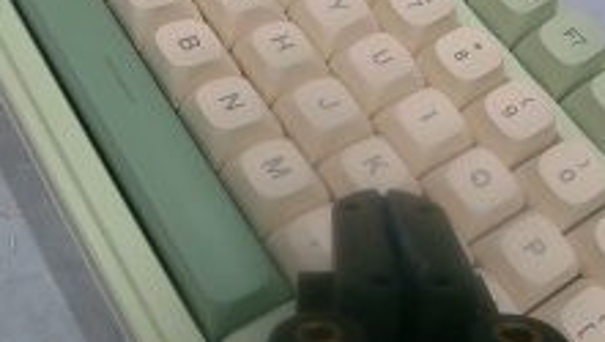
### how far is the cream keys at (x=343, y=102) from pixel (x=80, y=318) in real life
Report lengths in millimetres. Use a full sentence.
The distance from pixel (x=80, y=318) to the cream keys at (x=343, y=102) is 76 mm.

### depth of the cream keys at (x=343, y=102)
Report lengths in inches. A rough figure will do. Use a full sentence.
The cream keys at (x=343, y=102) appears at a camera distance of 5 in.

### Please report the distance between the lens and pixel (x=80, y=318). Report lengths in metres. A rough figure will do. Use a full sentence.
In this image, the depth of pixel (x=80, y=318) is roughly 0.13 m.

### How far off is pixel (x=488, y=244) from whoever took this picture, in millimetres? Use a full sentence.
The distance between the lens and pixel (x=488, y=244) is 123 mm.

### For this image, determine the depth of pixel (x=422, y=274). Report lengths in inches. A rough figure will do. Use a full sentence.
Seen from the camera, pixel (x=422, y=274) lies at a depth of 3 in.

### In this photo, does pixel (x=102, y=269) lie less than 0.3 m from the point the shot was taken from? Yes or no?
yes

